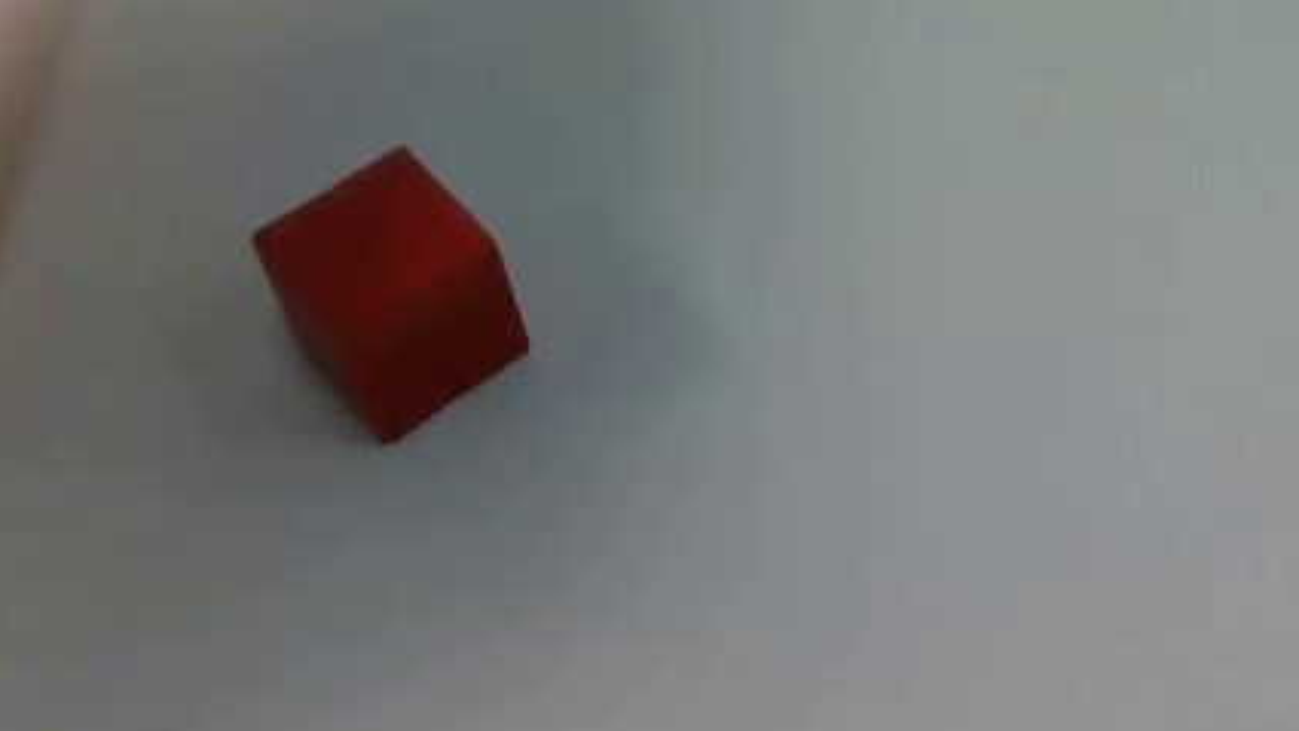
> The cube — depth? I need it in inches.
19.6 inches from the camera.
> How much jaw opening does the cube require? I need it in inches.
Looks like 2.2 inches.
